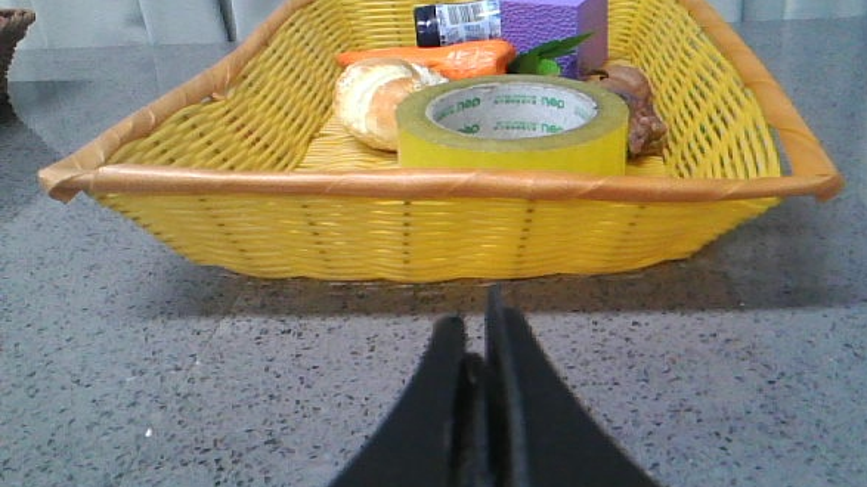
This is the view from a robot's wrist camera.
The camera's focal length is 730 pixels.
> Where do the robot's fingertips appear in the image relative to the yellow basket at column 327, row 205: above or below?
below
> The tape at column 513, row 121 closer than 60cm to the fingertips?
yes
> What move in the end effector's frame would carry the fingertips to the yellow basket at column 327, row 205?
left: 5.9cm; down: 4.0cm; forward: 16.0cm
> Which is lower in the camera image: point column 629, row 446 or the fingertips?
point column 629, row 446
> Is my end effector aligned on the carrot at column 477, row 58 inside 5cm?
yes
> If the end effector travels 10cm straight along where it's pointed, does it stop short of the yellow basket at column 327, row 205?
yes
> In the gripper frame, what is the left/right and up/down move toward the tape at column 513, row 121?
right: 1.9cm; down: 4.1cm
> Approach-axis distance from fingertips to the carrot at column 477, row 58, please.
39.4cm
